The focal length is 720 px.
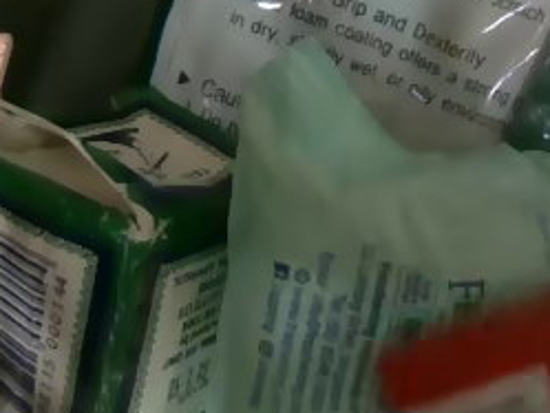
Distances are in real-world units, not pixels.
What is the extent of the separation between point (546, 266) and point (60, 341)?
5.0cm

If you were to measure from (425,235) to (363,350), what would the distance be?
0.014 metres

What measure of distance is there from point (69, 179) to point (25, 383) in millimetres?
23

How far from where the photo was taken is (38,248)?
0.241 ft

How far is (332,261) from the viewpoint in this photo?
0.242 feet

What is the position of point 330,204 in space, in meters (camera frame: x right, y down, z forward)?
(0.006, 0.000, 0.073)

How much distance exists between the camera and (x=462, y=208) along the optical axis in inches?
2.87

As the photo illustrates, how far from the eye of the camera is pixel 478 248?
0.237 feet

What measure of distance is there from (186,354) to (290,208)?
20 mm

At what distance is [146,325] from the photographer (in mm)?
74

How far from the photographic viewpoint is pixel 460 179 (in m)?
0.074

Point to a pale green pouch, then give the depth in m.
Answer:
[369,252], 0.073 m

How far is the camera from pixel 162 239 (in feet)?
0.237

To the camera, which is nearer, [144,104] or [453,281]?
[453,281]

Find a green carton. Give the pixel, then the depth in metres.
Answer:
(60, 361), 0.076 metres

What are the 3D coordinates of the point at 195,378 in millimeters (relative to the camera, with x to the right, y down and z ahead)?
(-8, 19, 81)

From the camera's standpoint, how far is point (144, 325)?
7.4cm
